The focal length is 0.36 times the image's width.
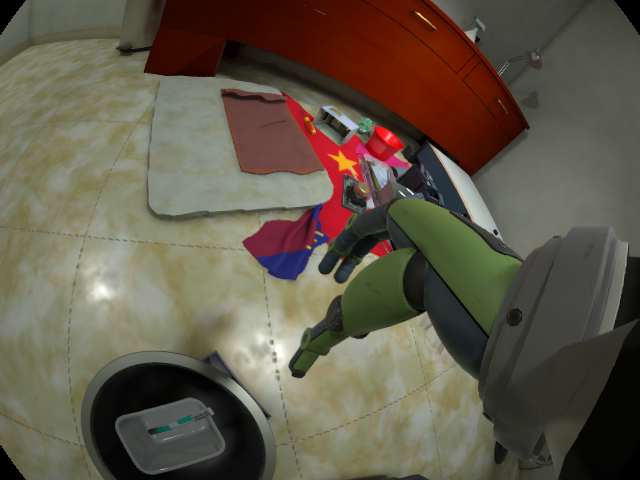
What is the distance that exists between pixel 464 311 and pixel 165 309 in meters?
0.429

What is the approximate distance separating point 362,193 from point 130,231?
63.4 cm

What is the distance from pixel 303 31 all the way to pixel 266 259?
2.864ft

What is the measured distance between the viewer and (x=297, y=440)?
0.308 metres

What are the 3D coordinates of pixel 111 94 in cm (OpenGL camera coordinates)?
(-75.3, 52.6, -45.5)

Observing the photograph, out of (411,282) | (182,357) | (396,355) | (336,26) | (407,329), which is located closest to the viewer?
(411,282)

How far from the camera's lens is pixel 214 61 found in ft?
2.243

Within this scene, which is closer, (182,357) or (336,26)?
(182,357)

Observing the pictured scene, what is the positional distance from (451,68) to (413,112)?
316mm

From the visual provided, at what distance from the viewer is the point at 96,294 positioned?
262 mm

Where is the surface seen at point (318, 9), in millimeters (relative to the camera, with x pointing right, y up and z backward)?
(-6, 871, -551)

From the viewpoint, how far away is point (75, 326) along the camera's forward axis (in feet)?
0.691

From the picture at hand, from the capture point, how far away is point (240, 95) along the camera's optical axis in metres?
0.704

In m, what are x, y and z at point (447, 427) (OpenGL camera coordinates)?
(0.386, -0.567, -0.449)

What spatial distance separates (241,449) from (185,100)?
94.8 centimetres

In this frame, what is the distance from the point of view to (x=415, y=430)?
41.0 cm

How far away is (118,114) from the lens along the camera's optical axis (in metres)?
0.443

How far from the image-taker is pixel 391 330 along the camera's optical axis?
544mm

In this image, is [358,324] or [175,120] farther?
[175,120]

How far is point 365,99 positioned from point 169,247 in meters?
1.477

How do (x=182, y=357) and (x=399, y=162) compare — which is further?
(x=399, y=162)

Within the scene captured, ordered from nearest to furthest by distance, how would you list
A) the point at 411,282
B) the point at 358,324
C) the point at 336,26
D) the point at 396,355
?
the point at 411,282 → the point at 358,324 → the point at 396,355 → the point at 336,26

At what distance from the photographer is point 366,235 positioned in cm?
17.9
